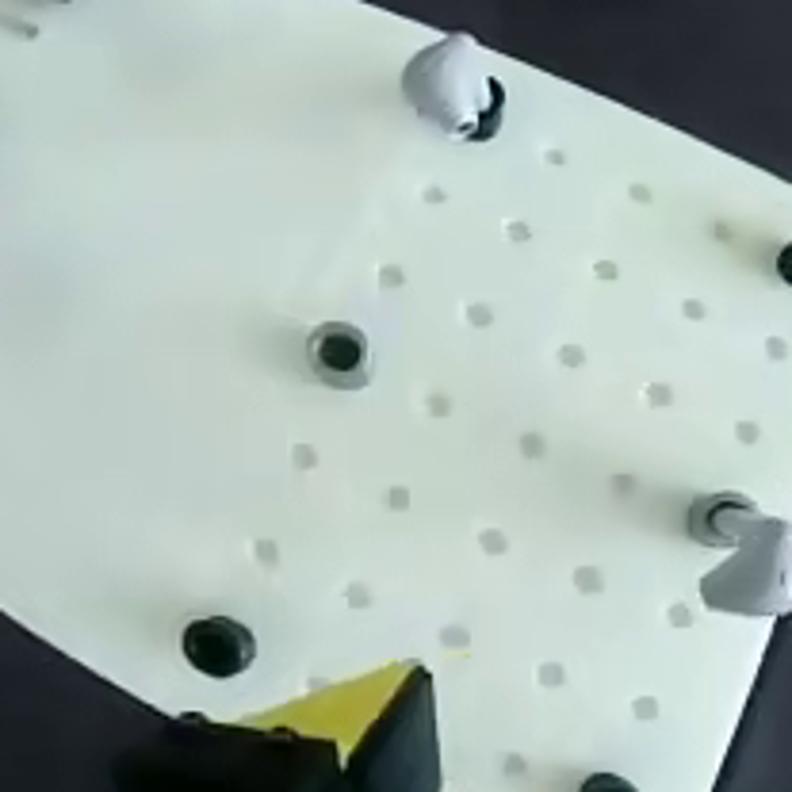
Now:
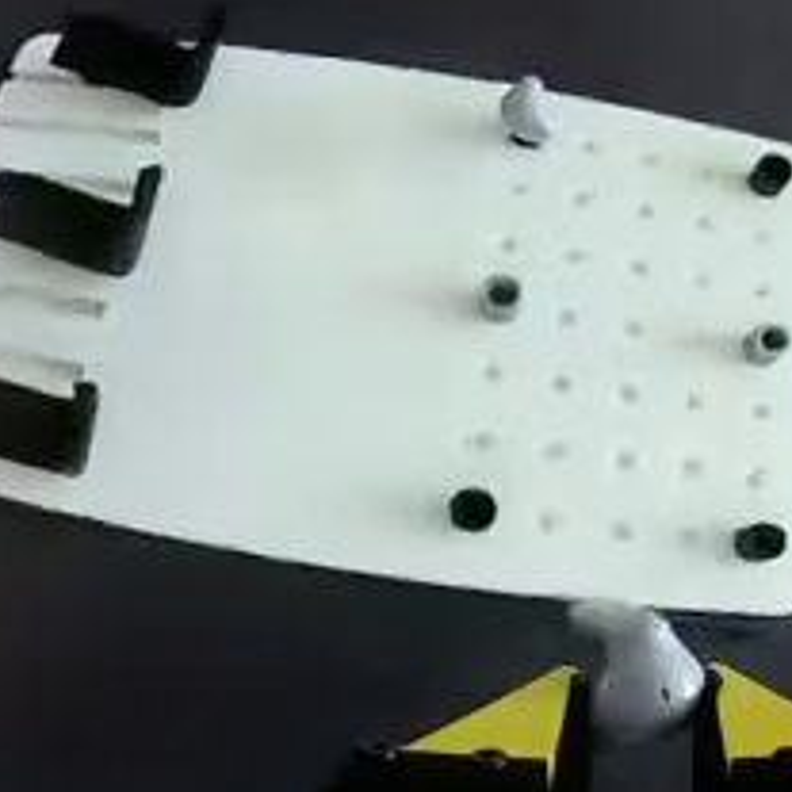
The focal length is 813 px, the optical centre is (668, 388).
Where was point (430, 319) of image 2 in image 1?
[253, 360]
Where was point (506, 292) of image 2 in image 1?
[353, 347]
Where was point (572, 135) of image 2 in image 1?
[536, 136]
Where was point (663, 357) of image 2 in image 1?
[562, 498]
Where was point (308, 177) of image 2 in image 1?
[167, 121]
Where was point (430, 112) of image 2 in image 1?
[358, 66]
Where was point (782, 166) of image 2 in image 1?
out of view
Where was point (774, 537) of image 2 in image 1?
out of view
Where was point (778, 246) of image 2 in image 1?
out of view
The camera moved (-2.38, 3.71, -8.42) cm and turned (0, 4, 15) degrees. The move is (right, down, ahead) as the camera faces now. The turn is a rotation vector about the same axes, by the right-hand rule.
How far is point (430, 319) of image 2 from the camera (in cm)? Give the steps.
In image 1: (253, 360)
Lens distortion: too large to triangulate
Estimated depth ≈ 22.5 cm
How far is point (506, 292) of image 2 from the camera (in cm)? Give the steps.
In image 1: (353, 347)
Lens distortion: too large to triangulate
Estimated depth ≈ 22.6 cm
